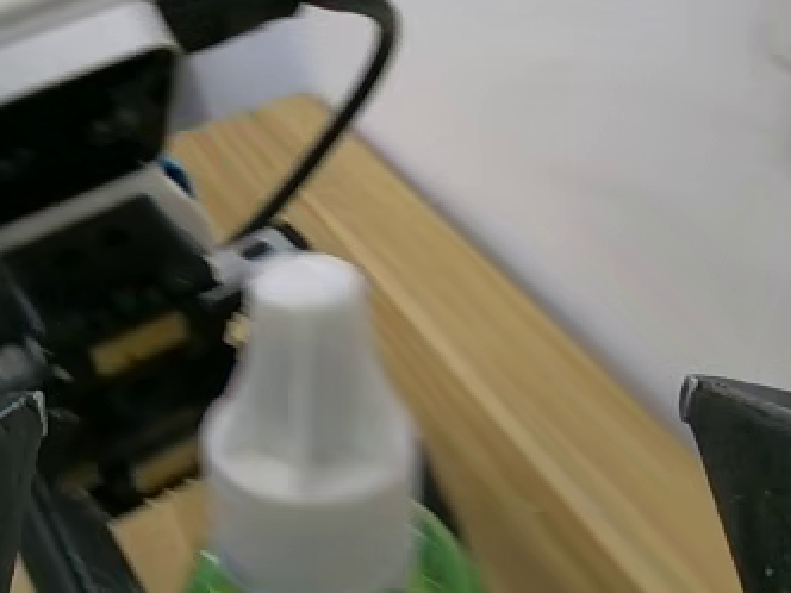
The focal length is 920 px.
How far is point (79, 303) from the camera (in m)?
0.171
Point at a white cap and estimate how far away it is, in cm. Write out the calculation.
Pixel: (313, 463)
Opposite edges: (201, 435), (415, 435)
Span in the image = 415 − 201 = 214 px
True span ≈ 2.5 cm
Distance from the camera = focal length × true span ÷ span in the image = 920 × 2.5 ÷ 214 = 10.7 cm
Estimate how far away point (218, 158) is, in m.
0.602
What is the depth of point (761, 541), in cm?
8.8
